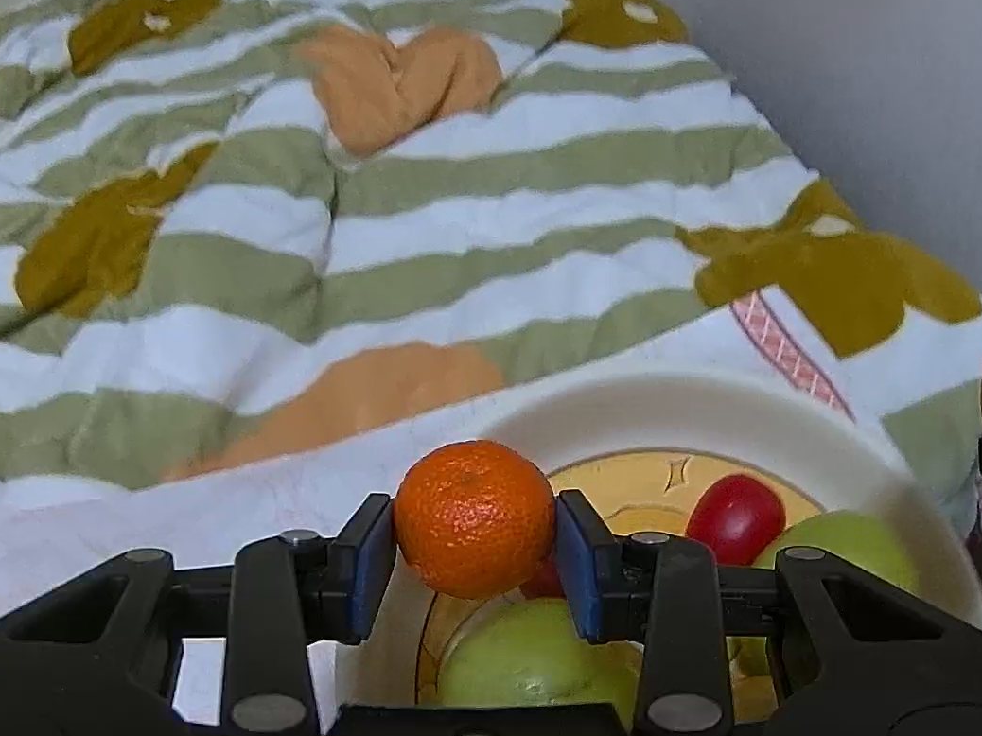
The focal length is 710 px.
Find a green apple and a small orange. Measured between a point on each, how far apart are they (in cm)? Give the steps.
Green apple: at (532, 655), depth ≈ 15.2 cm
Small orange: at (473, 516), depth ≈ 13.6 cm
Offset across the image ≈ 4.0 cm
Depth offset = 15.2 − 13.6 = 1.6 cm
Distance = √(offset across the image² + depth offset²) = √(4.0² + 1.6²) = 4.3 cm
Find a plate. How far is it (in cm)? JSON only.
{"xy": [675, 414], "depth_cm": 23.5}
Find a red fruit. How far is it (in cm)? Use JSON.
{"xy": [734, 516], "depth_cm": 20.3}
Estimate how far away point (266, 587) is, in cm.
9.1
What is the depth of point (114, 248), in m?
0.519
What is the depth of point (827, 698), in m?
0.060
